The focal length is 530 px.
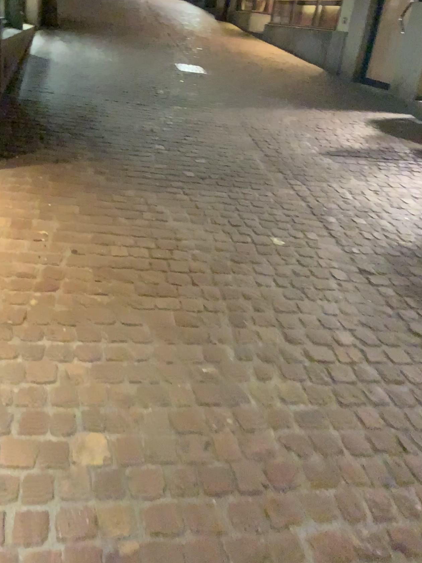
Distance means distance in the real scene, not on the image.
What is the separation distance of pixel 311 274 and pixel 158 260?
79cm

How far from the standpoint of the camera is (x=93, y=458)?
5.01 ft

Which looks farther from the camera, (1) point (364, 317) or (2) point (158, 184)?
(2) point (158, 184)

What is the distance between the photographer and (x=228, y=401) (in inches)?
72.6

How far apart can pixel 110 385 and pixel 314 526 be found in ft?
2.50

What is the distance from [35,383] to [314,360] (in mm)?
1049

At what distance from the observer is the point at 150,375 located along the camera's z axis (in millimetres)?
1881

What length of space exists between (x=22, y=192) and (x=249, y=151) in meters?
2.09

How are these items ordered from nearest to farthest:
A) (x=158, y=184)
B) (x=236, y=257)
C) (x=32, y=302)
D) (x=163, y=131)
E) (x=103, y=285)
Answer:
(x=32, y=302) → (x=103, y=285) → (x=236, y=257) → (x=158, y=184) → (x=163, y=131)

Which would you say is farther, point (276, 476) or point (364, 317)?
point (364, 317)

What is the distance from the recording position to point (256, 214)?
331 centimetres

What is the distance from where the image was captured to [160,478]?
1.52m

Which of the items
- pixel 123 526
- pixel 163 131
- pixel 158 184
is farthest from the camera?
pixel 163 131

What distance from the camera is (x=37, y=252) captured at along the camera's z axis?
8.08ft

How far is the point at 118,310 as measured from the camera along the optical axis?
218 centimetres

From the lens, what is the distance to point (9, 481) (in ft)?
4.64

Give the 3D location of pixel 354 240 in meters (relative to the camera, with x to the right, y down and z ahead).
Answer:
(0.86, -0.25, 3.22)

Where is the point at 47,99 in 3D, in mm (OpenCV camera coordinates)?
(-1515, -1693, 4867)

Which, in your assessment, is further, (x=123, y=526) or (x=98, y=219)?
(x=98, y=219)

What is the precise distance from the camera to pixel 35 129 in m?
4.03

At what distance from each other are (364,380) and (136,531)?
1.07 m

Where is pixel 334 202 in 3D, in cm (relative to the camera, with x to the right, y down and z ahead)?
(87, -56, 375)

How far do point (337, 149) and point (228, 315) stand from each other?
126 inches
